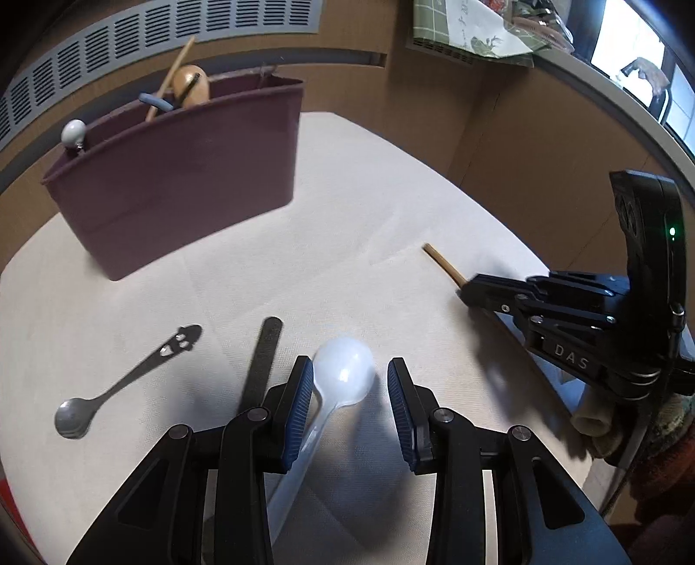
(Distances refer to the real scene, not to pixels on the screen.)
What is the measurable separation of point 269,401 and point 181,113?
156 millimetres

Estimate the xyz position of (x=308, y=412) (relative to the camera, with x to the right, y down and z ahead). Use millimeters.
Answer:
(-21, 62, 131)

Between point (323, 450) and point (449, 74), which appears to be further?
point (449, 74)

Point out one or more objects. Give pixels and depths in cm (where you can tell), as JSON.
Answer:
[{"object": "small metal spoon", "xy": [74, 418]}, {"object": "maroon caddy", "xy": [183, 174], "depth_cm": 13.7}, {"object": "flat black handle", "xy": [263, 361], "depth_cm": 14.2}, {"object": "white plastic spoon", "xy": [343, 374], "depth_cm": 13.3}]

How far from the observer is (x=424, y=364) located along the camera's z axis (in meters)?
0.156

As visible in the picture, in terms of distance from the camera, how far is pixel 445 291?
0.191 metres

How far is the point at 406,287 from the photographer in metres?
0.187

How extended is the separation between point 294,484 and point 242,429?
0.062 metres

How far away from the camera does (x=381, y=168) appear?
276 mm

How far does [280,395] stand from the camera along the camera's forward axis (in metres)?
0.095

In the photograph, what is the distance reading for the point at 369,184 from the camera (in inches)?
10.00

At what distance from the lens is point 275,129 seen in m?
0.154

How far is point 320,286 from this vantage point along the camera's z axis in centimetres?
17.7

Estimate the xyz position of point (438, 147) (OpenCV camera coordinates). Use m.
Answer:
(0.257, -0.417, 0.650)

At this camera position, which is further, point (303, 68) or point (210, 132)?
point (303, 68)

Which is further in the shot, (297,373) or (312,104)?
(312,104)

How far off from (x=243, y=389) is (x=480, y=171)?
855mm

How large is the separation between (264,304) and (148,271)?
0.102 m
